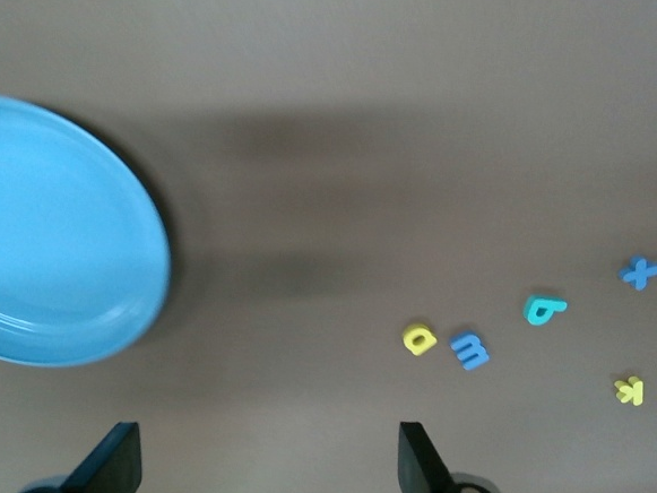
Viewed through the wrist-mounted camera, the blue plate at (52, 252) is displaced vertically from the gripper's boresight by 5.8 centimeters up.
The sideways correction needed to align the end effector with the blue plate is 17.0 centimeters to the left.
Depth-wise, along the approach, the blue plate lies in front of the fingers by 16.1 centimeters.
